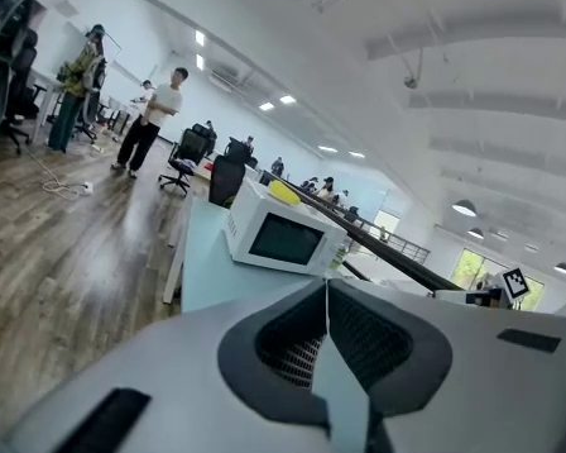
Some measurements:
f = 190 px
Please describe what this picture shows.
The picture shows a tilted view of a bright, open room with a wooden floor, in which a white microwave with a yellow item on top stands beyond the gripper, while people and office chairs are visible in the background.
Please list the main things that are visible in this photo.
Microwave, office chairs, tables, people, ceiling lights, windows
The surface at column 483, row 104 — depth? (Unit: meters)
1.54 meters
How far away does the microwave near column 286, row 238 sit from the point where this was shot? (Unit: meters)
0.70 meters
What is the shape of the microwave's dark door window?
Roughly rectangular
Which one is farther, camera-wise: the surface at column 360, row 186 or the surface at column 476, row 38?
the surface at column 360, row 186
